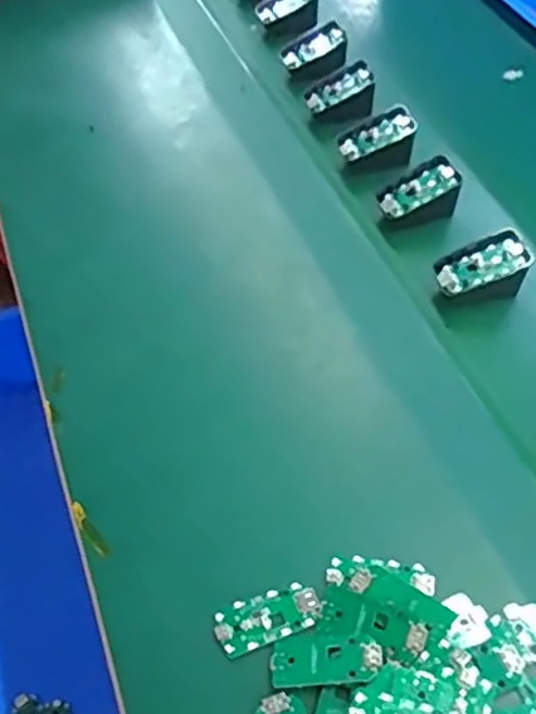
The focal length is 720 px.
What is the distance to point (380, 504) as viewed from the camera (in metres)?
0.52

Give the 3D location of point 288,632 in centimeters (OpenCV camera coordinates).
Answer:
(1.3, 16.7, 42.2)

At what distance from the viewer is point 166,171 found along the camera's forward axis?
703mm

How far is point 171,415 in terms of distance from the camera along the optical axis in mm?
532

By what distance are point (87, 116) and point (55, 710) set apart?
2.098 feet

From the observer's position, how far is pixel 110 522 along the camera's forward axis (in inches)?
19.13

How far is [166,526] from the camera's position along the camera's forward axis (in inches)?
19.06

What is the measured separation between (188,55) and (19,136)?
0.781 feet

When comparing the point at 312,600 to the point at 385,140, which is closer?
the point at 312,600

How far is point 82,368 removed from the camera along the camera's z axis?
0.56m

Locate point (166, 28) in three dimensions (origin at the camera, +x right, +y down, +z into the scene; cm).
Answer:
(-12.3, -39.3, 92.4)

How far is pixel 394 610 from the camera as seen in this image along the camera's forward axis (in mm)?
418

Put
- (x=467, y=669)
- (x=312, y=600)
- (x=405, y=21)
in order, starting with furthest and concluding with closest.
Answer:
1. (x=405, y=21)
2. (x=312, y=600)
3. (x=467, y=669)

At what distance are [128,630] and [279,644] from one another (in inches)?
3.79

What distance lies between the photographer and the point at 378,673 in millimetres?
390

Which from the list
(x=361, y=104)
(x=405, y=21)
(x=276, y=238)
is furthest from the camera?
(x=405, y=21)

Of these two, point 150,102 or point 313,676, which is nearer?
point 313,676

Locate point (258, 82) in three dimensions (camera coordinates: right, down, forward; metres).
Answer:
(-0.011, -0.294, 0.825)

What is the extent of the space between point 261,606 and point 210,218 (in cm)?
35.0

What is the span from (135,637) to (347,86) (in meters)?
0.58

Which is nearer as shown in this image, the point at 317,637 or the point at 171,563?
the point at 317,637

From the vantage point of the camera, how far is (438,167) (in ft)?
2.14

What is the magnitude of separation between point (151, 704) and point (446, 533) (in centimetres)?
23.3
